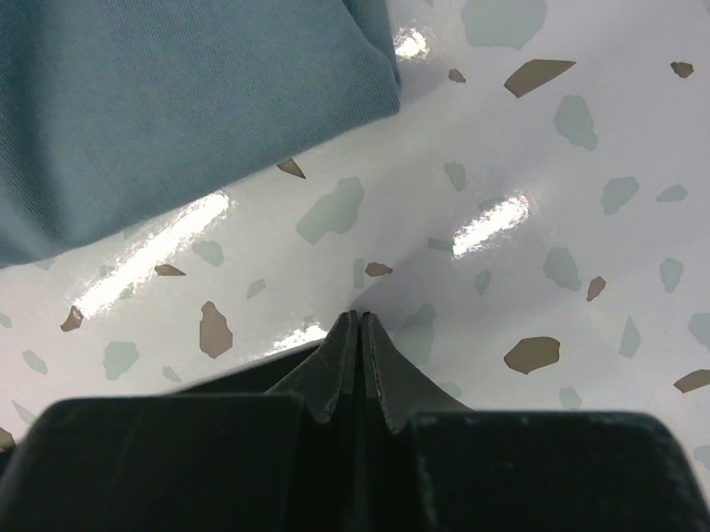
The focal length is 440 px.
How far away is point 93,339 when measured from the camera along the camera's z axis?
16.3 centimetres

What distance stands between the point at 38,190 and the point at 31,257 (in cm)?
3.1

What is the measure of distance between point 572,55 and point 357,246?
0.270ft

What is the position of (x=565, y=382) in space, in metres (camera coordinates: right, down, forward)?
(0.072, 0.040, 0.156)

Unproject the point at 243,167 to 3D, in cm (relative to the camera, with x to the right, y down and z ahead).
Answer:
(-3.2, -2.8, 11.6)

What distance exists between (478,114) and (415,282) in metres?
0.06

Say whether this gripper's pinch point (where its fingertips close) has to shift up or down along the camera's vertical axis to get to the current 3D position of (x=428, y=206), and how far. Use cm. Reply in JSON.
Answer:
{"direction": "up", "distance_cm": 3.9}

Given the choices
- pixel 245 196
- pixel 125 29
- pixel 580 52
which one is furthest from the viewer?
pixel 245 196

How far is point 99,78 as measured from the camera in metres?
0.10

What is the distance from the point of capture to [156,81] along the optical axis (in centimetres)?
10.2

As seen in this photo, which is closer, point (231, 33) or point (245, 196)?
point (231, 33)

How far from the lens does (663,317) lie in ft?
0.47

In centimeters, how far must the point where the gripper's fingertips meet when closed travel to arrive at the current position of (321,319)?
1.4

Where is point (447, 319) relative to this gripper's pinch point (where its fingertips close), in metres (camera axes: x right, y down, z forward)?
(0.030, -0.002, 0.001)

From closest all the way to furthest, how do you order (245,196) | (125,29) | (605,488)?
(605,488)
(125,29)
(245,196)

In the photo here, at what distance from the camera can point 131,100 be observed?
0.342ft

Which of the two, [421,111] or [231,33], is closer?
[231,33]

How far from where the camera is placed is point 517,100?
12.4 cm

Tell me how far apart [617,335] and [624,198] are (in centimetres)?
4.7

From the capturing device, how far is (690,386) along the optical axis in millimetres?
153

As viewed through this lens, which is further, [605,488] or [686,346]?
[686,346]

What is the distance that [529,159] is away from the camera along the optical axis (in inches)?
5.09

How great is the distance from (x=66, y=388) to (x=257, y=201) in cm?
11.4

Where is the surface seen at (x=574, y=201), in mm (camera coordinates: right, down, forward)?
(64, -22, 133)

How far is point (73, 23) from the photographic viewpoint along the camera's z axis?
9.6 centimetres

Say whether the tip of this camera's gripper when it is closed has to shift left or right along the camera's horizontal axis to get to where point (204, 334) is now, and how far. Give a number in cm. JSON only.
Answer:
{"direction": "left", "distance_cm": 5.7}
